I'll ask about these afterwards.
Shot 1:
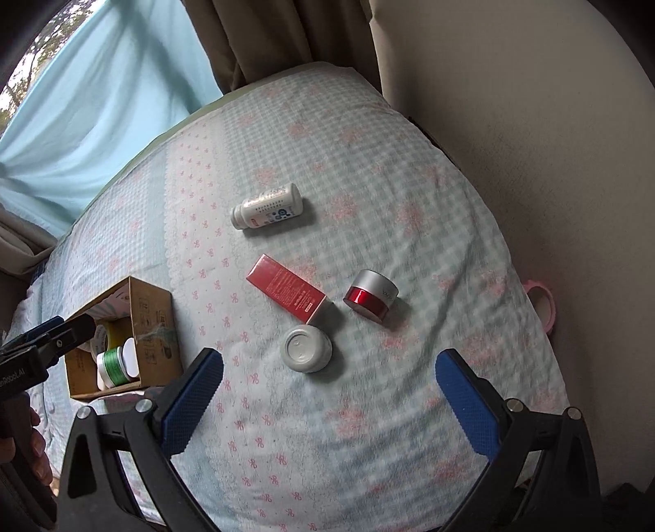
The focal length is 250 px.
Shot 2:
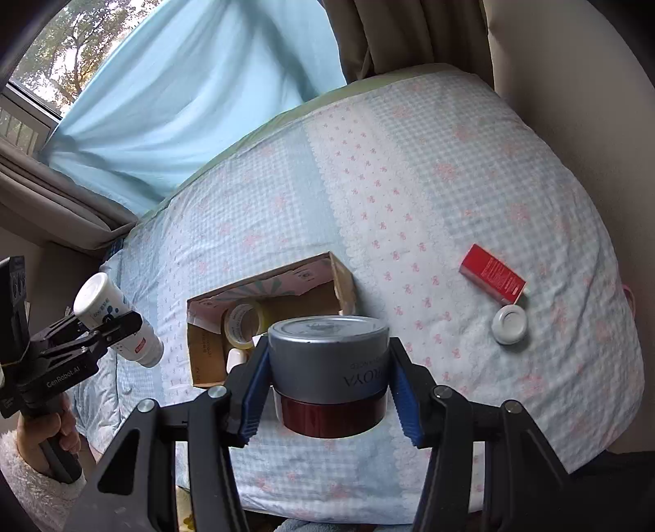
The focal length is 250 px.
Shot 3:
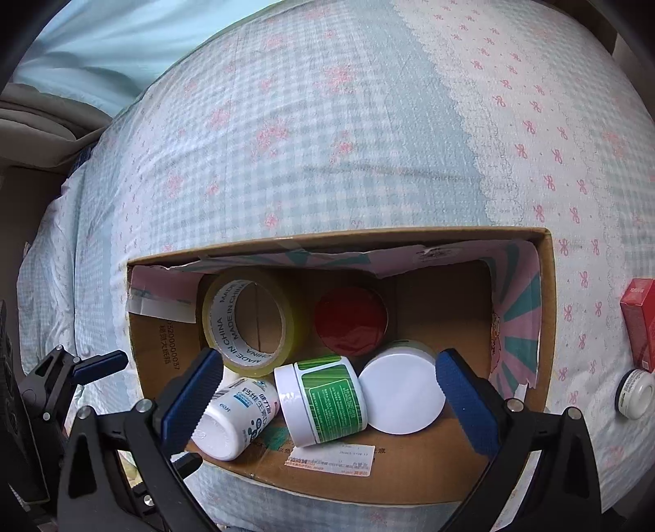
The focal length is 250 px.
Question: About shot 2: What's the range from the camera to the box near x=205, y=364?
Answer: 43.1 cm

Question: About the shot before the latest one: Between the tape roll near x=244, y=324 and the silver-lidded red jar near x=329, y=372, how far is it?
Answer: 45.5 cm

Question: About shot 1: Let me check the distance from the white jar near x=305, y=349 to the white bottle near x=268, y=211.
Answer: 19.6 cm

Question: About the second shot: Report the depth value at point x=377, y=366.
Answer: 8.6 cm

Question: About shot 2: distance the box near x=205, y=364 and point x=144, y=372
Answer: 41.5 cm

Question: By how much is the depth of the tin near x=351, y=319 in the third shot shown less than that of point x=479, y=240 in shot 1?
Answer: 12.2 cm

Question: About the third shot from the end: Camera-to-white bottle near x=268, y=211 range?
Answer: 33.9 cm

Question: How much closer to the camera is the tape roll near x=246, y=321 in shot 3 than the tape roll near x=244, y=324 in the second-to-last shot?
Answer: 24.9 cm

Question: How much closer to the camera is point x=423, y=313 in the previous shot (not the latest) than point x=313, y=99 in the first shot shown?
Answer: 7.5 cm

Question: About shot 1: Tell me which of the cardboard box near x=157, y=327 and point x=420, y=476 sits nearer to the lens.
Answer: Point x=420, y=476

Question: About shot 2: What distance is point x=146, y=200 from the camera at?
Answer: 104.4 cm

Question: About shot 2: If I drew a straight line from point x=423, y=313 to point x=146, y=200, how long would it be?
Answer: 139.4 cm

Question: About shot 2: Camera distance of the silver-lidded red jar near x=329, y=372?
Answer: 7.9 cm

